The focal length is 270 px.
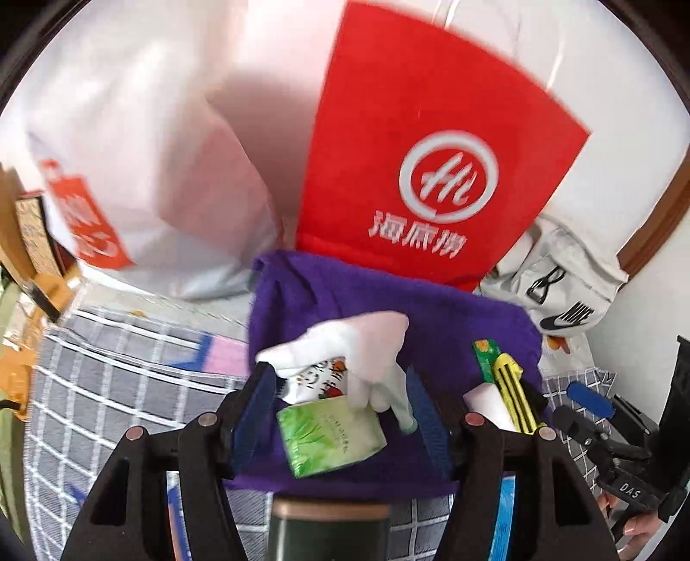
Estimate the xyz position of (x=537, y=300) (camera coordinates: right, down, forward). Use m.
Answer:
(0.270, 0.001, 0.290)

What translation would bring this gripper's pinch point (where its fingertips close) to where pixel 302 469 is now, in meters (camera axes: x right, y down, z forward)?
(-0.027, 0.087, 0.030)

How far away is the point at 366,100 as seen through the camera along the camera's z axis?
5.57 inches

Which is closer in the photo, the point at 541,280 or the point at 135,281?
the point at 135,281

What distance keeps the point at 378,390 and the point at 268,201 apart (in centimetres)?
18.9

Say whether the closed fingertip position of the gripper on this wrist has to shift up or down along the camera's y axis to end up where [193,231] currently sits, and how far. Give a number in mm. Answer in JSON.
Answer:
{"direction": "up", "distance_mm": 81}

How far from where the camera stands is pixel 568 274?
0.258 meters

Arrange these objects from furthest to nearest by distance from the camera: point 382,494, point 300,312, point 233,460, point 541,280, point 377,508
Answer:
1. point 541,280
2. point 300,312
3. point 382,494
4. point 377,508
5. point 233,460

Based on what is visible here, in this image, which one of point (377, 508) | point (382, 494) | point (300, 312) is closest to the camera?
point (377, 508)

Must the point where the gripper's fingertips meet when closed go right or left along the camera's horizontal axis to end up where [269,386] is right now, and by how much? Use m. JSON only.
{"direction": "left", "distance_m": 0.029}

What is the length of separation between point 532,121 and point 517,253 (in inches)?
7.57

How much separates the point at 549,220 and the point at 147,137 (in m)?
0.376

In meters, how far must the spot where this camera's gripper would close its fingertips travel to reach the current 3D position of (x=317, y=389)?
0.098

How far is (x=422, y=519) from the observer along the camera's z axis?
0.568ft

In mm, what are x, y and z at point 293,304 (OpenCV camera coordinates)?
(-45, 4, 249)

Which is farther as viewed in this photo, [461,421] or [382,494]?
[382,494]

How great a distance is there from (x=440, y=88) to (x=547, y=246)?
9.47 inches

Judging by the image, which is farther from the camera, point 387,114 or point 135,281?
point 135,281

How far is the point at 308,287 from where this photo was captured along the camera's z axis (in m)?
0.257

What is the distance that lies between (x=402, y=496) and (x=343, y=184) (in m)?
0.254

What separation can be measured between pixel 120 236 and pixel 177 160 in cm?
6.8

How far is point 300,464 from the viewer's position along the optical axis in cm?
16.2

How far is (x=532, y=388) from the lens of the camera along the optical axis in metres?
0.231

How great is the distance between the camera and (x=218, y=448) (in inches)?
2.56

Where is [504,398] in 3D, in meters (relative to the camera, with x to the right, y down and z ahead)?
(0.165, 0.099, 0.217)

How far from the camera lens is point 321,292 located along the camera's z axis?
26.2 centimetres

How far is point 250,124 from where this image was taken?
23.9cm
